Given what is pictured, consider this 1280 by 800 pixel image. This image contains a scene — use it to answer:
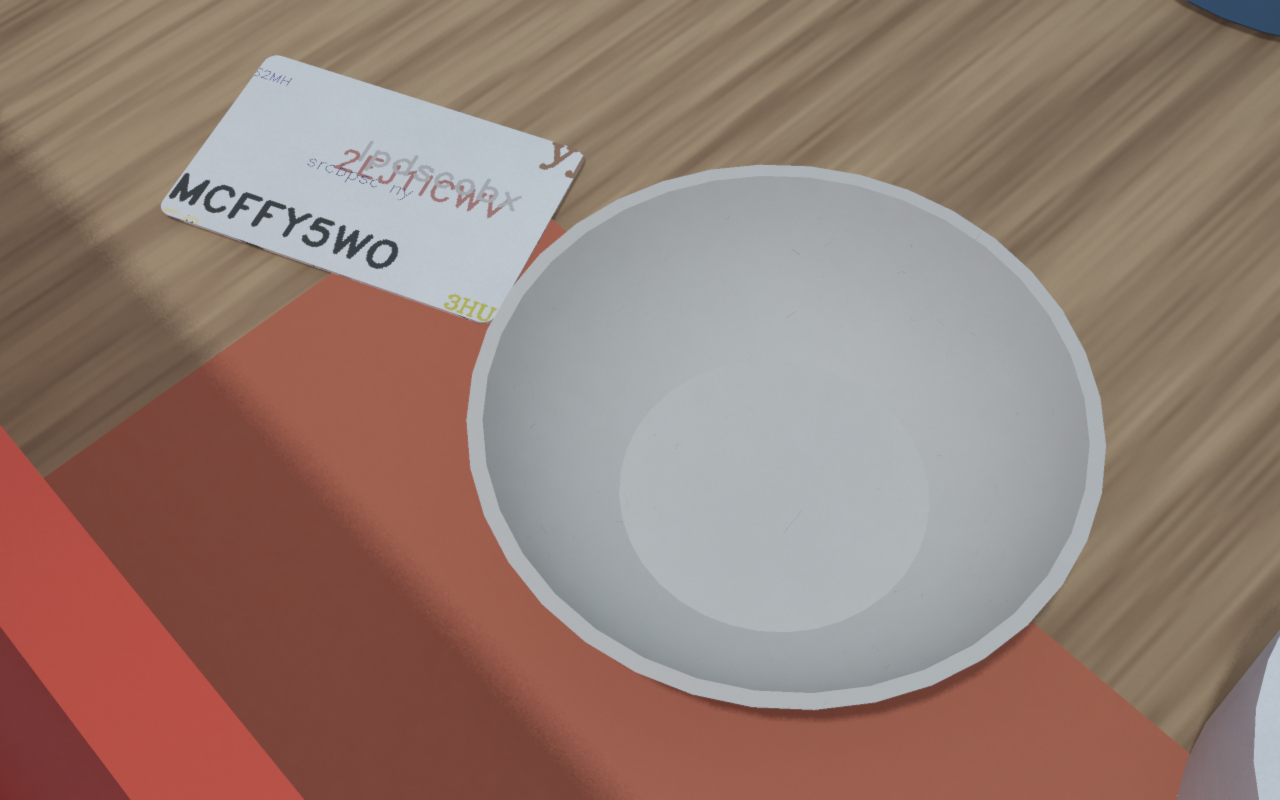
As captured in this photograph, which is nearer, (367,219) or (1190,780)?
(1190,780)

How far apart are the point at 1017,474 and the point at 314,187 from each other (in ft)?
0.574

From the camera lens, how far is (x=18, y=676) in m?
0.314

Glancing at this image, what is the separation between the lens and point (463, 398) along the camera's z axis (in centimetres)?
35.0

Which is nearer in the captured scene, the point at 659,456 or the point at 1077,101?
the point at 659,456

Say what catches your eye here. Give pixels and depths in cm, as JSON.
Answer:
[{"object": "card", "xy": [376, 187], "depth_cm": 38.1}]

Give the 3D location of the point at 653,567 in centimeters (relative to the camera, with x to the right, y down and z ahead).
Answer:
(0.3, 3.3, 32.4)

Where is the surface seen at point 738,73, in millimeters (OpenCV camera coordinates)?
(24, -81, 403)

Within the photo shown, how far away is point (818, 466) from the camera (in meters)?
0.336

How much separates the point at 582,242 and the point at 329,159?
87 mm

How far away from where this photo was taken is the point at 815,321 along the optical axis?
1.144 ft

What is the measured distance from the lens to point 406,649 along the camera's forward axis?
1.048ft

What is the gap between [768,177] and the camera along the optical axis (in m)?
0.337

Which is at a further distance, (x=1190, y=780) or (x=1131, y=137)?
(x=1131, y=137)

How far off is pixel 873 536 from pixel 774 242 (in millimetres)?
66

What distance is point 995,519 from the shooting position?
1.044 feet

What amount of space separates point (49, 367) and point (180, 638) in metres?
0.076

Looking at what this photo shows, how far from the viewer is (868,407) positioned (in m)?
0.344
